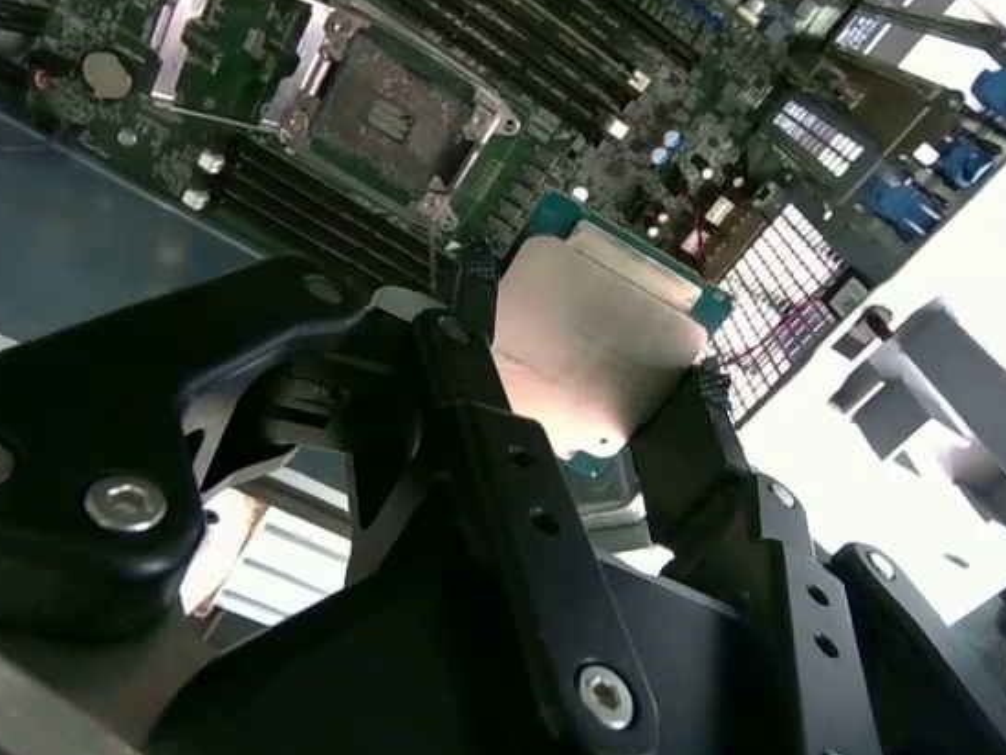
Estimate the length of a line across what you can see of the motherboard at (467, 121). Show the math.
Physical size ≈ 31.9 cm
Edges: (63, 121), (754, 121)
Size in the image = 754 − 63 = 691 px
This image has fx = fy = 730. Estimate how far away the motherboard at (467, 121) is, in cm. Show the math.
Distance from the camera = focal length × physical size ÷ size in the image = 730 × 31.9 ÷ 691 = 33.7 cm
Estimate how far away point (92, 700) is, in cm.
5.7
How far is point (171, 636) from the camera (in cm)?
6.4
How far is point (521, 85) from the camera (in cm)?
32.4
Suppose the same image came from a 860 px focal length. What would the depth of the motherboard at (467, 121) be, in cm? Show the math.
Distance from the camera = focal length × physical size ÷ size in the image = 860 × 31.9 ÷ 691 = 39.7 cm
